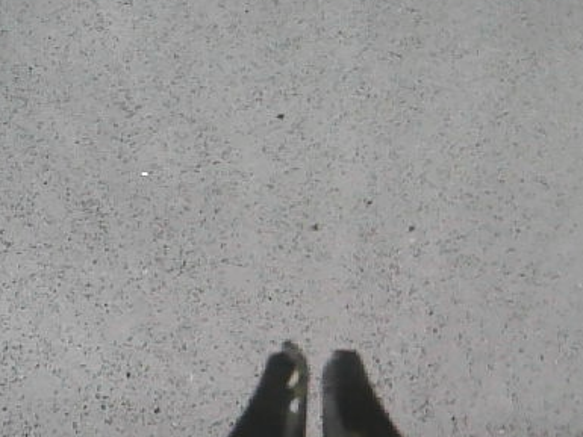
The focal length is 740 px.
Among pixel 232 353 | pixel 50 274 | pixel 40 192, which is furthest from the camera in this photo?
pixel 40 192

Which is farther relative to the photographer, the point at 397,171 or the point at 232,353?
the point at 397,171

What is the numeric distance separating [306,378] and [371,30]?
1.565 feet

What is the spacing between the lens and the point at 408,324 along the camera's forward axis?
0.42 meters

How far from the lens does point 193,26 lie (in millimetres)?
558

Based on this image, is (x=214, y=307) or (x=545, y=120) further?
(x=545, y=120)

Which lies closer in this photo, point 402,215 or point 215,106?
point 402,215

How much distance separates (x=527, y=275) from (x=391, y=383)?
0.11 meters

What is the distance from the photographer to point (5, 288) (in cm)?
45.0

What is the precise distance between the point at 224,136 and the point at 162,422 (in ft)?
0.64

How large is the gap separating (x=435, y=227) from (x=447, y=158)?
0.06 m

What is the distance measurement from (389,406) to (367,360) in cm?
2.8

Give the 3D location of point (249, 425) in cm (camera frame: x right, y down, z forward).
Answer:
(-0.5, 2.5, 9.1)

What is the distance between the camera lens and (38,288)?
449 mm

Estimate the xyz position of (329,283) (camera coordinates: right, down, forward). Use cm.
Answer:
(2.3, 3.9, 44.0)

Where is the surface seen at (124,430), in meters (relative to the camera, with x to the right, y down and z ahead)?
(-0.089, 0.113, 0.401)

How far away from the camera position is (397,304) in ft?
1.41

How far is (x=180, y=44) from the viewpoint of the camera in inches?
21.63

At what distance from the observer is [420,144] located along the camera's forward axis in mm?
490

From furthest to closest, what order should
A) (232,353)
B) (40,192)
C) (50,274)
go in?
(40,192), (50,274), (232,353)

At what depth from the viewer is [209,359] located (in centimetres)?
41.9

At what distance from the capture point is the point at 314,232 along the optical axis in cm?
45.9

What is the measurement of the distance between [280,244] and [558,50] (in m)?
0.25
